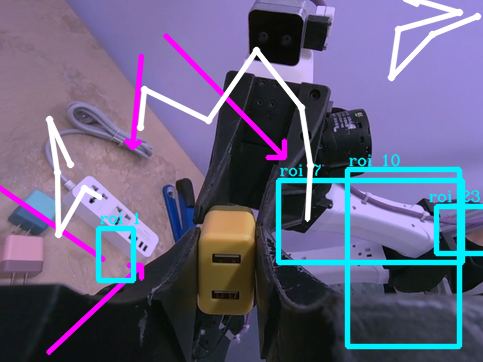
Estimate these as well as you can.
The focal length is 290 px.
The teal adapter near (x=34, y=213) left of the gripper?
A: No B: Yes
B
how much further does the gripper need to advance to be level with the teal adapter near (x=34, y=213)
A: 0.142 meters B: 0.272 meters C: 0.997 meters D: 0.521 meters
A
